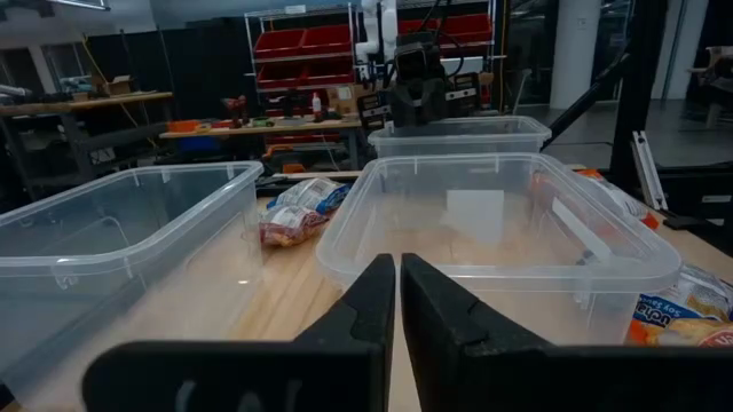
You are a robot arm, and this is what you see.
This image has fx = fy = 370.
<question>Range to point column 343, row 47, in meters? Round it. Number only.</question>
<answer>3.5</answer>
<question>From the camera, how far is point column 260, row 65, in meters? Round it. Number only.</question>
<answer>3.7</answer>
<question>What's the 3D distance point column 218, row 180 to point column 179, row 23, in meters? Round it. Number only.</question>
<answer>4.6</answer>
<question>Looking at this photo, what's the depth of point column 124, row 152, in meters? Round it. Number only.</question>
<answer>3.6</answer>
